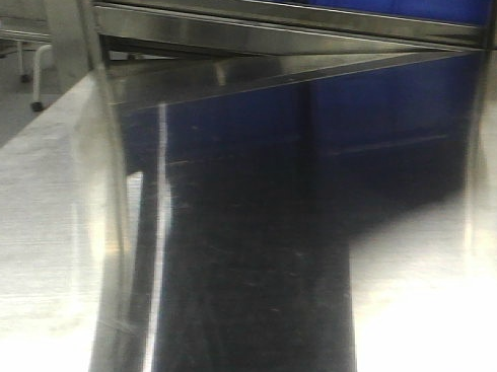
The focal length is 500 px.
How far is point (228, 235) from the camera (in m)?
0.32
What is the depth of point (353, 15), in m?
0.74
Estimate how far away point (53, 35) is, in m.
0.76
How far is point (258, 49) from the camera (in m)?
0.72
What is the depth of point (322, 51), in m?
0.72
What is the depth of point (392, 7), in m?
0.78
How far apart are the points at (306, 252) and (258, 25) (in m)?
0.49
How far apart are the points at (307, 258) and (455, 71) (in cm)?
60.9
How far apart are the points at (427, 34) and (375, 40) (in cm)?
8.5
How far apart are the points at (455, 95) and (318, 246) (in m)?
0.59
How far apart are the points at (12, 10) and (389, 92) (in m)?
0.58
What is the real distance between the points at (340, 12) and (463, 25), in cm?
19.3
